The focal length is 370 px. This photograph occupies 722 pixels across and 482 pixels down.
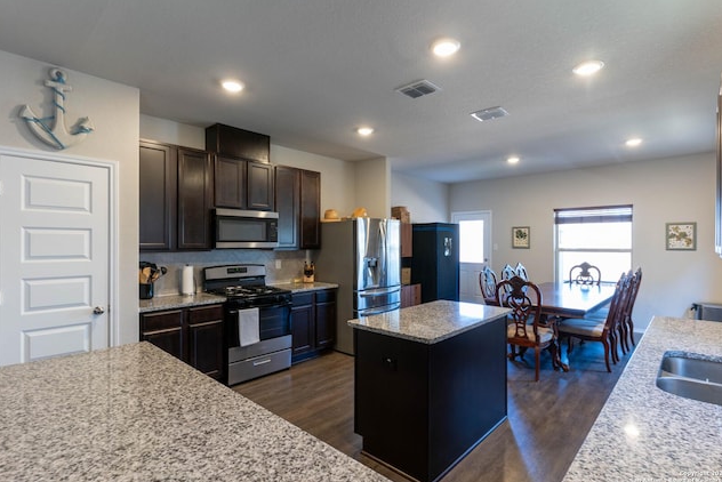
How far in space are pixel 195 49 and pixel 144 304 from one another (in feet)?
6.80

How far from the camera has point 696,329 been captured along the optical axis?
2.02 metres

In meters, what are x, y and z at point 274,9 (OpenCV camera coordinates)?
(-0.46, -1.23, 1.98)

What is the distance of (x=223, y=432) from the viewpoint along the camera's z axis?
3.17 feet

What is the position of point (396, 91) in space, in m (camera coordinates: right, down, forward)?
(0.29, -1.21, 3.01)

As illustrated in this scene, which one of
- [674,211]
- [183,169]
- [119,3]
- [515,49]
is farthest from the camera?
[674,211]

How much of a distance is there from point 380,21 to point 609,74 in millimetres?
1775

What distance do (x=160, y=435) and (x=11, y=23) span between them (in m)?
2.51

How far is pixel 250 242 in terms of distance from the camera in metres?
4.01

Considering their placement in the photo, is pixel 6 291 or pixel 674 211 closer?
pixel 6 291

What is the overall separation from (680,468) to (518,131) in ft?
12.5

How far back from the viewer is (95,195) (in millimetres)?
2719

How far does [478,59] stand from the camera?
248cm

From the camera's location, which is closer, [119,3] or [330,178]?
[119,3]

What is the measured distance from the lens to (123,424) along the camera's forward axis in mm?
1001

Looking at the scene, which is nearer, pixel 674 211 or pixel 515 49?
pixel 515 49

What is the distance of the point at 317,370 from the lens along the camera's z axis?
3.99 metres

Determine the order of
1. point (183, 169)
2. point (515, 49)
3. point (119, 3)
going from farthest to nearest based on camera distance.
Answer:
point (183, 169)
point (515, 49)
point (119, 3)

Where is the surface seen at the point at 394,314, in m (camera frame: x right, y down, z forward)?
(0.24, 0.52, 2.61)

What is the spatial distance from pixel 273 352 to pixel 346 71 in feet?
9.11

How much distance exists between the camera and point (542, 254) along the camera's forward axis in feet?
21.3

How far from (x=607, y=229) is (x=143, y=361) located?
6497mm

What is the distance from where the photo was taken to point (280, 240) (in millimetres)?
4382
